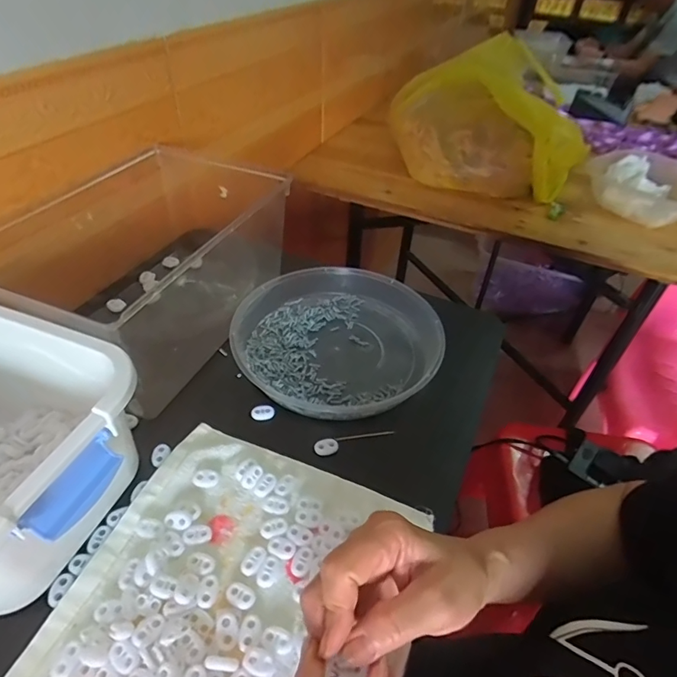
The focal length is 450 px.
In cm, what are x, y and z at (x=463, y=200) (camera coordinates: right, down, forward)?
(23.8, -26.1, 86.2)

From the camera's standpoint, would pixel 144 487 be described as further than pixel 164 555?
Yes

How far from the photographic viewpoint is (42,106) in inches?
18.30

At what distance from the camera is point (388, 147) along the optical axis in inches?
40.29

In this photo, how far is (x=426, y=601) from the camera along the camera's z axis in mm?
244

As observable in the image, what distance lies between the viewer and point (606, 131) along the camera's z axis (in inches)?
47.60

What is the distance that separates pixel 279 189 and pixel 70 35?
4.420ft

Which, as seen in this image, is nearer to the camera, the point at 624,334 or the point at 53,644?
the point at 53,644

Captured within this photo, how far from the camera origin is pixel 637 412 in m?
1.185

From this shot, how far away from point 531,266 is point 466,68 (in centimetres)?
105.8

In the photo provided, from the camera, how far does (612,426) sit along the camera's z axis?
120.5 cm

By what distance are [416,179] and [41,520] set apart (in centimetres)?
86.1

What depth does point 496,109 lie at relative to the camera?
0.854m

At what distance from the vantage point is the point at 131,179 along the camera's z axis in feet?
1.983

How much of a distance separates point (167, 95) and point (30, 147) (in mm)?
213

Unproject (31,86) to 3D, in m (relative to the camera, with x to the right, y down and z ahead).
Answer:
(-0.304, -0.250, 0.449)

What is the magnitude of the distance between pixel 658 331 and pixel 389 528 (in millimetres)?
1344

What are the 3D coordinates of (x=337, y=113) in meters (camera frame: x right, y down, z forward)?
(-0.003, -0.707, 1.427)

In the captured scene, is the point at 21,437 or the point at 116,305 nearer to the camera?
the point at 21,437

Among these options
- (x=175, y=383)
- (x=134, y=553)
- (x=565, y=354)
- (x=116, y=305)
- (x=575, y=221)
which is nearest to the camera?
(x=134, y=553)

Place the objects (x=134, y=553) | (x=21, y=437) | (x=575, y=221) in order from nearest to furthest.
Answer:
(x=134, y=553)
(x=21, y=437)
(x=575, y=221)

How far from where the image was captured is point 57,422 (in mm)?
416

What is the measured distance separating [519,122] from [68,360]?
83.3cm
